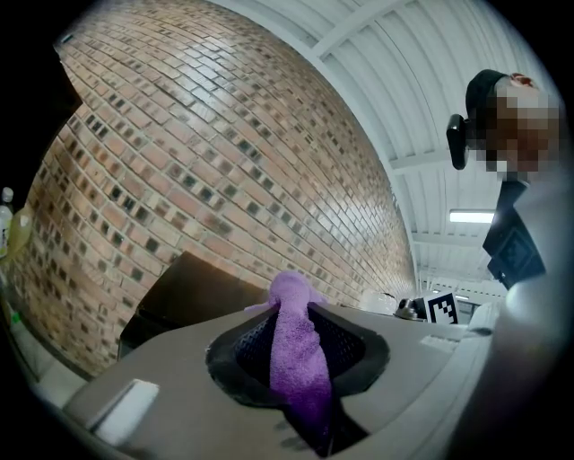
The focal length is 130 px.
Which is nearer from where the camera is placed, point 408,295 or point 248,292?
point 248,292

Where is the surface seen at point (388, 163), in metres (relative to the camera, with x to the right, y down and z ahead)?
(1.107, -0.766, 1.251)

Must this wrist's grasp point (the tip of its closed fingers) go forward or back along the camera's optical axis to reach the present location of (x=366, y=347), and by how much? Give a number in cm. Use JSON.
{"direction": "back", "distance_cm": 7.0}

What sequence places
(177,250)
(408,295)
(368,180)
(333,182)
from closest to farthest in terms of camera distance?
(177,250), (333,182), (368,180), (408,295)

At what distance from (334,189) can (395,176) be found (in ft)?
4.24

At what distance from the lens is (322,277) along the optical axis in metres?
0.73

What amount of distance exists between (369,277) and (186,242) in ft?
4.28

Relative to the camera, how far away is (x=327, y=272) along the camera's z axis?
75.5 cm

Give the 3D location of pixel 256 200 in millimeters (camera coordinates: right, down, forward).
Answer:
(-135, -120, 514)

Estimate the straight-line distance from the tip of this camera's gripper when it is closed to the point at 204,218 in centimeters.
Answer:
44.4

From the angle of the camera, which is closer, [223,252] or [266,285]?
[223,252]

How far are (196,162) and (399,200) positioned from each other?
2037 millimetres

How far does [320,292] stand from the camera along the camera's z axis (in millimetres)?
737

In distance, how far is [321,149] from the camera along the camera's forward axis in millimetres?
684

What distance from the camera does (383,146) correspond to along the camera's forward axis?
1305 millimetres

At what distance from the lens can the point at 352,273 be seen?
907 mm

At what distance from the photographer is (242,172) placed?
476 millimetres

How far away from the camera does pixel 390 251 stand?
1.32 meters

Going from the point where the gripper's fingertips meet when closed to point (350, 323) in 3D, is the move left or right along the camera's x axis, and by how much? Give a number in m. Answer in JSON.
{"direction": "right", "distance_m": 0.023}

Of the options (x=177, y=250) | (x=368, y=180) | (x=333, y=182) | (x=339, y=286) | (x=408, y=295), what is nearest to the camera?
(x=177, y=250)

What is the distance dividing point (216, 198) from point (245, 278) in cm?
32.4

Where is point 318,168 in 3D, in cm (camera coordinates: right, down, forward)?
(14.7, -33.6, 67.7)

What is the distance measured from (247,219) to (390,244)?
152.6cm

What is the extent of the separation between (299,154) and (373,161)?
2.815 ft

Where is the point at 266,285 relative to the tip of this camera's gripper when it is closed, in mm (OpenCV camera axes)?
(-114, 180, 446)

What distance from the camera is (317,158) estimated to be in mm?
669
